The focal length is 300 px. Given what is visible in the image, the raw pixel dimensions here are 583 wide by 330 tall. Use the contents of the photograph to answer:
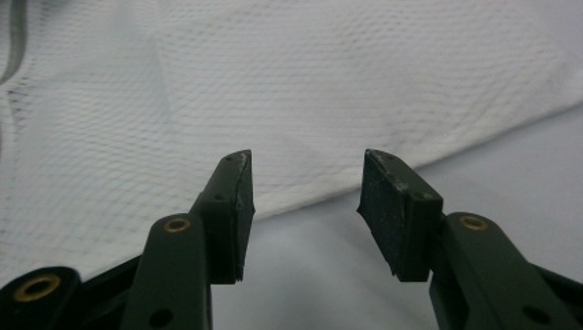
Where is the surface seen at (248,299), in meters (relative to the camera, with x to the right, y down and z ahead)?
(-0.018, 0.057, 0.127)

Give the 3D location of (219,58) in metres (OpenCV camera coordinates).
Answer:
(-0.047, -0.070, 0.196)

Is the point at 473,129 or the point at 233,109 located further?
the point at 233,109

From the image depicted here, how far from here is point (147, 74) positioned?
20.2cm

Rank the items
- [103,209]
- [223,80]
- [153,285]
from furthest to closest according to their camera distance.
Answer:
[223,80], [103,209], [153,285]

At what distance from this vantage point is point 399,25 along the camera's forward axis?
7.05 inches

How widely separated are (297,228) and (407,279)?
6.5cm

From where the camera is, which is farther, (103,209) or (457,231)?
(103,209)

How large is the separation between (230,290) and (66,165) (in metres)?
0.13

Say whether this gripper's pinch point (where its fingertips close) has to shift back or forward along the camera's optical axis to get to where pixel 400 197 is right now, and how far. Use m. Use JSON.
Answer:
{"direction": "back", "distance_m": 0.038}

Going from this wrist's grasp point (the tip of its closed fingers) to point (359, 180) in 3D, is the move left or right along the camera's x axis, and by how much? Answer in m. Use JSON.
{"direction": "right", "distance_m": 0.023}

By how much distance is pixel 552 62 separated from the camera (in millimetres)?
148

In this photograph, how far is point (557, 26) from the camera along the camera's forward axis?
15.6 cm

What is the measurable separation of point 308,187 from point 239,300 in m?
0.06

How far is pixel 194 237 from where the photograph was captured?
6.6 centimetres

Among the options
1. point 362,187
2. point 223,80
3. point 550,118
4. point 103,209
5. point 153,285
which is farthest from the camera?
point 223,80

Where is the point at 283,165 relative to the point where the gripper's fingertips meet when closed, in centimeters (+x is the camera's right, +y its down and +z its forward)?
(-1.2, -0.6, 3.9)

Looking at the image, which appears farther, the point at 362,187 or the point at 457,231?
the point at 362,187

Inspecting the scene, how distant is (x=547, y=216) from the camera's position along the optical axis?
0.12 metres

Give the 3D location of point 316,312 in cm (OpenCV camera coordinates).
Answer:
(1.0, 5.9, 11.9)

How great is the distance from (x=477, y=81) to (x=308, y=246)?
11.9cm

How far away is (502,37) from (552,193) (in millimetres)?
90

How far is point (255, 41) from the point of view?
19.6cm

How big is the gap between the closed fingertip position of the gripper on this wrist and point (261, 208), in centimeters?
4.1

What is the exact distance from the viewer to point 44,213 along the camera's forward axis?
6.55 inches

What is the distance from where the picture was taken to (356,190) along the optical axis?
138 millimetres

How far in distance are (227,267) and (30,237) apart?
0.15 meters
